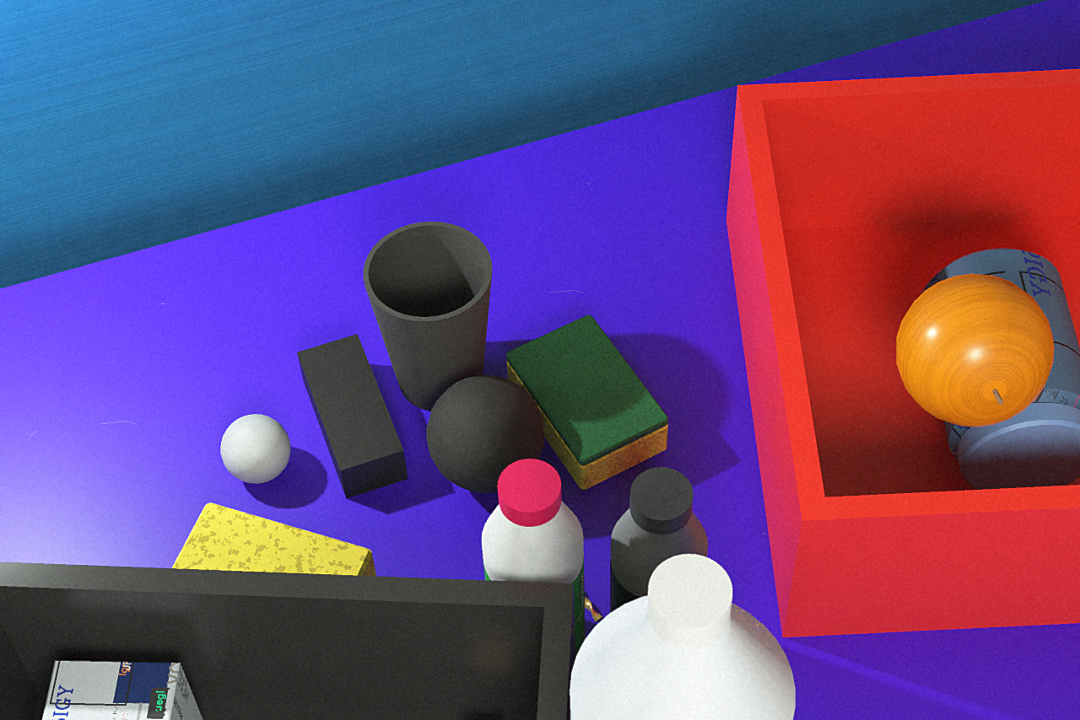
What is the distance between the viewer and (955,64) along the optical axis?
4.063 feet

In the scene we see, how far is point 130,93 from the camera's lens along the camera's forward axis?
4.054 feet

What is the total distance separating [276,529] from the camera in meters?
0.989

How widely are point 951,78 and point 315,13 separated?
0.438 metres

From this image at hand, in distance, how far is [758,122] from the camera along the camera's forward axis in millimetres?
1045

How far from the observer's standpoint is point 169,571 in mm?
877

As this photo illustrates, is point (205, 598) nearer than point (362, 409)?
Yes

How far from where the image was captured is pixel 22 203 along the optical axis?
1.279 meters

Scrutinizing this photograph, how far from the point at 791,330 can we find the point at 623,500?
15.2 centimetres

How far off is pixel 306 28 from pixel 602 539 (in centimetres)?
44.4

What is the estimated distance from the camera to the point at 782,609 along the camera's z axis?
0.974 meters

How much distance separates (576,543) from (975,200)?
405 millimetres

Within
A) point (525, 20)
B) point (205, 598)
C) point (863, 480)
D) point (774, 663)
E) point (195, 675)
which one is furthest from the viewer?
point (525, 20)

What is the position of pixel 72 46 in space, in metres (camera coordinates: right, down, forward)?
(-0.306, -0.206, 1.189)

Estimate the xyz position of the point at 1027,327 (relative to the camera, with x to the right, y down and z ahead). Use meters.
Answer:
(0.246, -0.016, 0.915)

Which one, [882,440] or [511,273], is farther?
[511,273]

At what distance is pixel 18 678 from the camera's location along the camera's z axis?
934 millimetres
